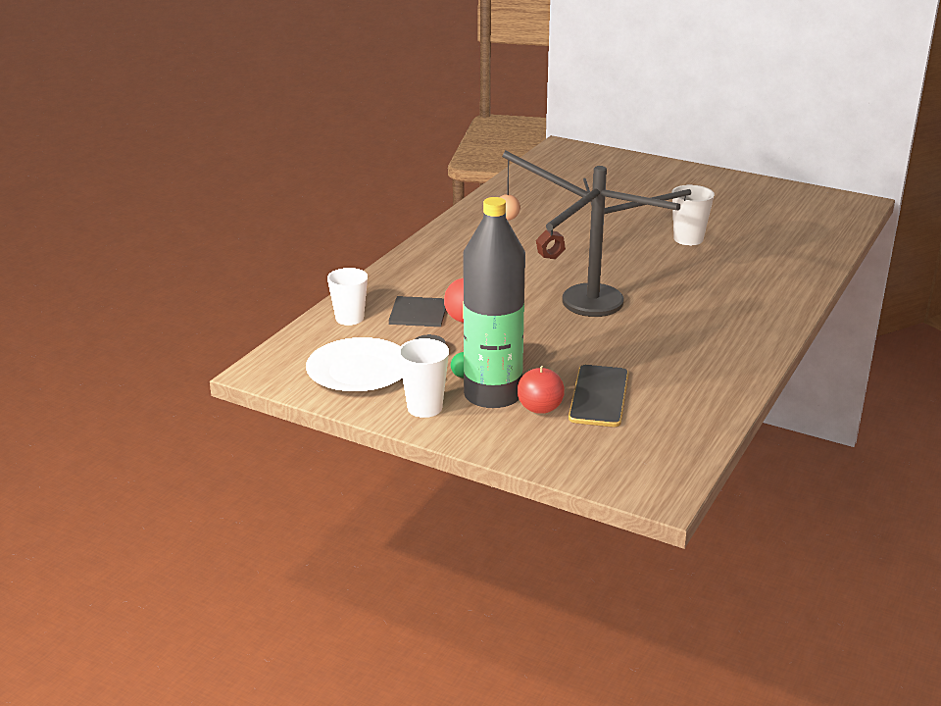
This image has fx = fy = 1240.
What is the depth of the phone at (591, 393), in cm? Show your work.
True size: about 7.4 cm
Opposite edges: (574, 391), (623, 399)
Apparent size = sqrt((623 - 574)^2 + (399 - 391)^2) = 50 px
Distance from the camera = focal length * true size / apparent size = 1240 * 7.4 / 50 = 183.5 cm
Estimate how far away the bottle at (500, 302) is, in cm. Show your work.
True size: about 8.5 cm
Opposite edges: (464, 302), (523, 302)
Apparent size = 523 - 464 = 59 px
Distance from the camera = focal length * true size / apparent size = 1240 * 8.5 / 59 = 178.6 cm
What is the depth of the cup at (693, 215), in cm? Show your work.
True size: about 10.5 cm
Opposite edges: (693, 185), (693, 244)
Apparent size = 244 - 185 = 59 px
Distance from the camera = focal length * true size / apparent size = 1240 * 10.5 / 59 = 220.7 cm
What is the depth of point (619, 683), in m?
2.170
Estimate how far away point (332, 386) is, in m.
1.856
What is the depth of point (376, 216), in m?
3.898
